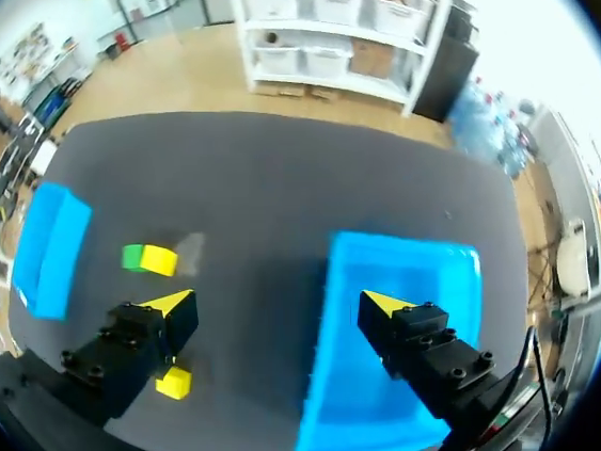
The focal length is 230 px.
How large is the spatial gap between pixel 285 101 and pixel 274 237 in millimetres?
1332

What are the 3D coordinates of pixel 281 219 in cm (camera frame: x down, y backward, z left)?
(-0.8, -27.4, 2.3)

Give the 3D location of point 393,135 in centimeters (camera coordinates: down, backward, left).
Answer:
(-14.3, -32.5, -15.3)

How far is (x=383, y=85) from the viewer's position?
119.0 centimetres

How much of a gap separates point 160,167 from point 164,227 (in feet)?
0.356

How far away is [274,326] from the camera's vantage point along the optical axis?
0.230m

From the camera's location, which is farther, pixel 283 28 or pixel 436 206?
pixel 283 28

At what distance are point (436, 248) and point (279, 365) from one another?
0.202 metres

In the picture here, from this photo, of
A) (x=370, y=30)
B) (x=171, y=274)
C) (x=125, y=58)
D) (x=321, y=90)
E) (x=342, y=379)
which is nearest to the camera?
(x=342, y=379)

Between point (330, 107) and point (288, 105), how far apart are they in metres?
0.268

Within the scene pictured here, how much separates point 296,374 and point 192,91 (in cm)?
186.6

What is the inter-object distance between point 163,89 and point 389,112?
1.820 m

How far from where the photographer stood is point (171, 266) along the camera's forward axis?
242 millimetres

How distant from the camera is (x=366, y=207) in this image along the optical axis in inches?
11.08

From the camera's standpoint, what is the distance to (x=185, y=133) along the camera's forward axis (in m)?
0.327

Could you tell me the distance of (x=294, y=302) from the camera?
0.241m

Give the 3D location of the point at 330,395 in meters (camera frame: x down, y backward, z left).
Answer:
(0.188, -0.196, -0.036)

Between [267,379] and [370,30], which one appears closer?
[267,379]

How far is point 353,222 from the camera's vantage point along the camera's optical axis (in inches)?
10.78

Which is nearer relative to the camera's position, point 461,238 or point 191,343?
point 191,343

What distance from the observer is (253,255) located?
25.9 centimetres

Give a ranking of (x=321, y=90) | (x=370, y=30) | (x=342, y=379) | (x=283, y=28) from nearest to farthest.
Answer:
(x=342, y=379) → (x=370, y=30) → (x=283, y=28) → (x=321, y=90)

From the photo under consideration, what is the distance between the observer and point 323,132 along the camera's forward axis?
1.062 ft
